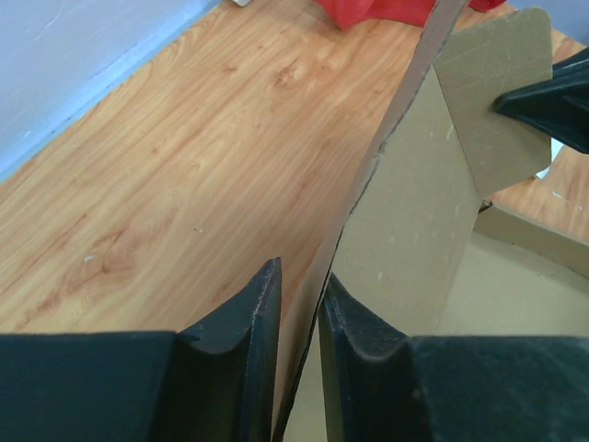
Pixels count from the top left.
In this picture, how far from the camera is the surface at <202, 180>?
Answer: Close to 407 mm.
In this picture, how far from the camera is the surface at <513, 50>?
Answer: Close to 197 mm.
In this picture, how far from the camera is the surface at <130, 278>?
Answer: Close to 359 mm.
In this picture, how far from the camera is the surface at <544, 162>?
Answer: Close to 262 mm.
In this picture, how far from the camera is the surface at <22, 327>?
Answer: Close to 332 mm.
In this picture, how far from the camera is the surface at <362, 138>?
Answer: Close to 452 mm.
